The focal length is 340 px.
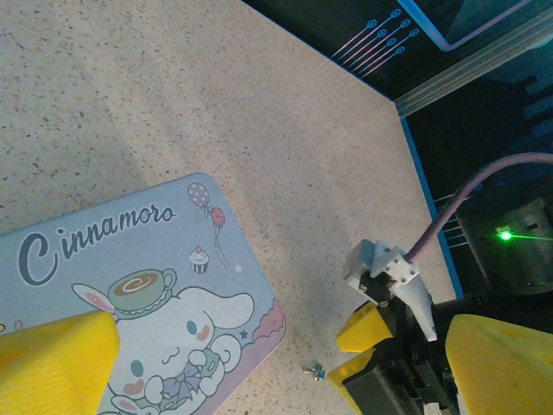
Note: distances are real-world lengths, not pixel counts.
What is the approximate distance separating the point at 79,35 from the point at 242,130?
0.582 feet

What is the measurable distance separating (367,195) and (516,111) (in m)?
0.413

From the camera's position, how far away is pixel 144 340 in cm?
16.9

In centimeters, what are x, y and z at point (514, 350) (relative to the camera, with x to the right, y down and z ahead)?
(4.9, 3.0, 6.9)

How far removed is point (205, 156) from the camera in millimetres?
339

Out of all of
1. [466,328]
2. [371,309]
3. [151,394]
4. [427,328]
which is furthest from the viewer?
[371,309]

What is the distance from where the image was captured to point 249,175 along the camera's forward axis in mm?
373

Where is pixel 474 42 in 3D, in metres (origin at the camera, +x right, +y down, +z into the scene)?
(0.416, -0.344, 0.698)

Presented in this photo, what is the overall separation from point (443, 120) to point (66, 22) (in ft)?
2.530

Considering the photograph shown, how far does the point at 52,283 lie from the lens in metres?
0.149

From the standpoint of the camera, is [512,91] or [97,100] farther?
[512,91]

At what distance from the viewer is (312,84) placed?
21.78 inches

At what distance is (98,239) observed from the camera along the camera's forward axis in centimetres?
16.9

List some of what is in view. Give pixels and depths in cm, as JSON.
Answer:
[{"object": "key", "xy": [315, 372], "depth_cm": 34.0}, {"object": "tin", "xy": [130, 285], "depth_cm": 17.3}]

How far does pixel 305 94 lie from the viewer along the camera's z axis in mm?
524

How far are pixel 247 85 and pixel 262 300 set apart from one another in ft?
0.979

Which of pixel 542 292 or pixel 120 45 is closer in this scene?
pixel 542 292

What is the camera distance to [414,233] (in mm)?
627
